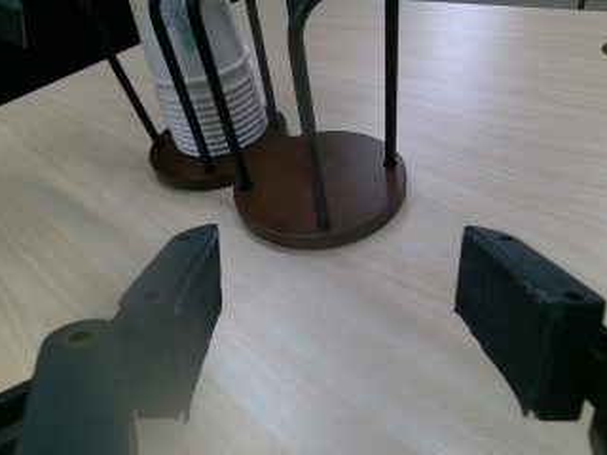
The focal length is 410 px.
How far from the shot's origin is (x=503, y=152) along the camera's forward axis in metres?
0.263

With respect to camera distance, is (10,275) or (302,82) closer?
(302,82)

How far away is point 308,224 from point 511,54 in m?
0.274

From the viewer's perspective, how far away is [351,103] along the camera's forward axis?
0.343 metres

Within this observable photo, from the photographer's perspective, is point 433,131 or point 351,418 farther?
point 433,131

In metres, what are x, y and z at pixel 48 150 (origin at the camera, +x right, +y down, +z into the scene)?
(-0.232, -0.070, 0.372)

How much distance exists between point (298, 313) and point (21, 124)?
0.400m

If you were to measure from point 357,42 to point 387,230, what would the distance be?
0.966ft

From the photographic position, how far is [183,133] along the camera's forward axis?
0.941ft

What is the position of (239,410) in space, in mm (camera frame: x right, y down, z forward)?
(-26, 74, 167)

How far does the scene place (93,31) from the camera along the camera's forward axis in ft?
0.846

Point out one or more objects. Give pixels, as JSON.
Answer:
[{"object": "cups", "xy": [230, 84]}]

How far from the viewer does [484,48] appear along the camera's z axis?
0.381 meters

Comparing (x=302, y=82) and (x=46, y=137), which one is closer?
(x=302, y=82)

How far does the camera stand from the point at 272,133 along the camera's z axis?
12.03 inches

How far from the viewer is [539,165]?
0.814 ft

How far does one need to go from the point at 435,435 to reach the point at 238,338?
0.304ft

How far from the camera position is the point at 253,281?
21.7cm
